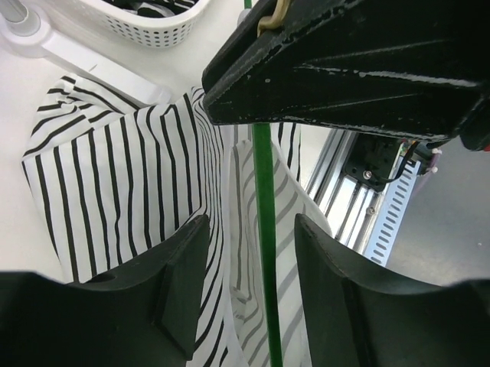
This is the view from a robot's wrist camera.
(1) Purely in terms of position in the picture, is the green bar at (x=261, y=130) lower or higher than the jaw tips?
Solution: Higher
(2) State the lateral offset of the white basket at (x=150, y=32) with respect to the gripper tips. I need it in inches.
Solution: 4.8 left
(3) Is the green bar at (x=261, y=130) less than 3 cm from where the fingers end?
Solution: No
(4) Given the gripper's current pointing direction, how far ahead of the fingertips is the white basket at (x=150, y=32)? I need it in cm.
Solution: 28.2
